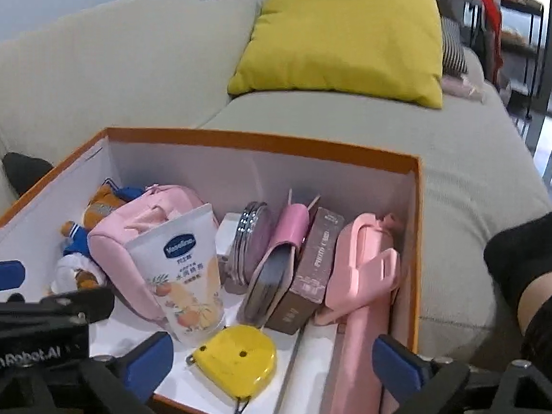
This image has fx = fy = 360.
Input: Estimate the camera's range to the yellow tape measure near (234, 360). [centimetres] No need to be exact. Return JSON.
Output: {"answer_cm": 24}
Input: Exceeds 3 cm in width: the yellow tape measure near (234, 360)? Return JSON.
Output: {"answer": true}
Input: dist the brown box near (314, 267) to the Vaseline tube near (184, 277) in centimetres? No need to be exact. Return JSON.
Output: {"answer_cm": 9}
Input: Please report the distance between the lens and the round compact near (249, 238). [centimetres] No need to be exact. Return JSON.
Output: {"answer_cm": 28}
